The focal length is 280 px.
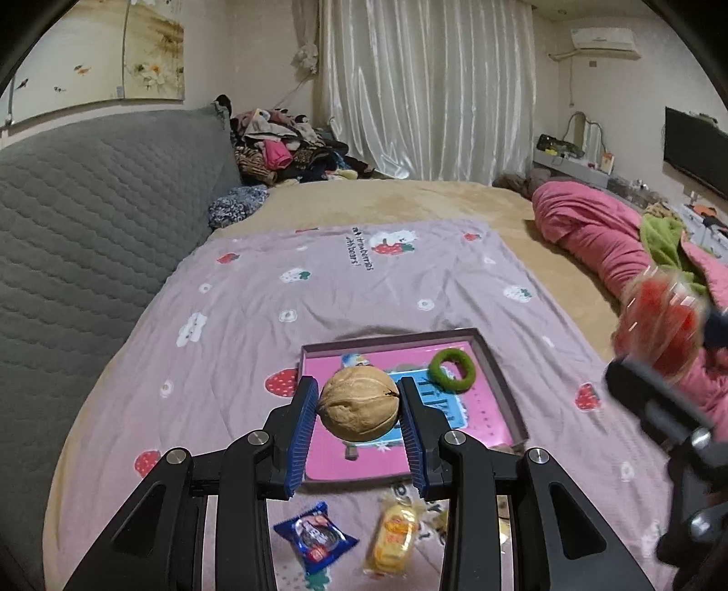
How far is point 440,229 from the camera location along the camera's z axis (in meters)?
0.855

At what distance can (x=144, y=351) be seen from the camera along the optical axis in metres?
0.453

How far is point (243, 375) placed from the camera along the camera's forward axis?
43.6cm

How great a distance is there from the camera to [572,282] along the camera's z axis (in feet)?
2.072

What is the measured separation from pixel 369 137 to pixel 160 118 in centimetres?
174.7

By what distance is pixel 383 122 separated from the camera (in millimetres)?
2008

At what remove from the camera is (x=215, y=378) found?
425 millimetres

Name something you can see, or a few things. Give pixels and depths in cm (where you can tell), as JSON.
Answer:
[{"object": "green ring", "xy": [452, 371]}, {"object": "egg", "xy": [660, 318]}, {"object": "tan walnut", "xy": [358, 403], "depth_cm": 10.3}, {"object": "pink duvet", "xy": [601, 237]}, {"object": "grey quilted headboard", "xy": [91, 218]}, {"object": "blue snack packet", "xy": [314, 539], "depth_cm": 22.9}]

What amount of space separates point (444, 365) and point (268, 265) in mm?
499

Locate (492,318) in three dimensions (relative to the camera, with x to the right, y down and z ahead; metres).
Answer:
(0.267, 0.014, 0.519)

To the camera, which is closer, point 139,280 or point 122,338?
point 122,338

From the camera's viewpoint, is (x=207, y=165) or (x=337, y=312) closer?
(x=337, y=312)

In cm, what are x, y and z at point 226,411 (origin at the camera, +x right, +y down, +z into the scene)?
(-20.4, 15.4, 37.9)

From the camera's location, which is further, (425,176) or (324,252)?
(425,176)

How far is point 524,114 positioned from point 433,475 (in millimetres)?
3365

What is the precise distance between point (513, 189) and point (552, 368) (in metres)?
1.451

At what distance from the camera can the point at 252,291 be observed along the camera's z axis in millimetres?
607

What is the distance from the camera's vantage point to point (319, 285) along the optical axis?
2.036 feet
